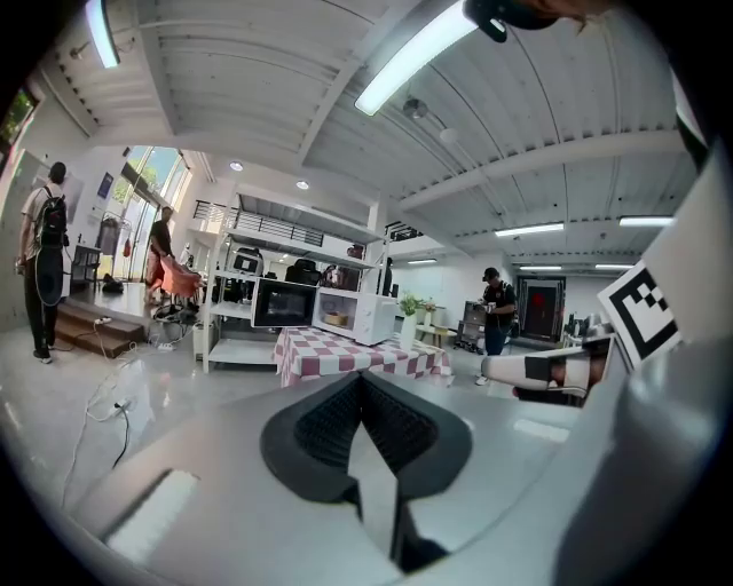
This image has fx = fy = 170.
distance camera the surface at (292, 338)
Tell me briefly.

It's 2.5 ft away.

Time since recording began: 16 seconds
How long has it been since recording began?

16 seconds

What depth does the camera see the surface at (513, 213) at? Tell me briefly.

Roughly 8.1 ft from the viewpoint.

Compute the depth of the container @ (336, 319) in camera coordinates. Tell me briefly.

Approximately 3.2 ft.

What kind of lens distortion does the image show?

Strong fisheye curving with dark corners.

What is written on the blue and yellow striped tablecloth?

The tablecloth is actually checkered, in red and white tones.

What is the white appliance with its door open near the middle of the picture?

It is a microwave.

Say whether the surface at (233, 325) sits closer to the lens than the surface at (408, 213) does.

yes

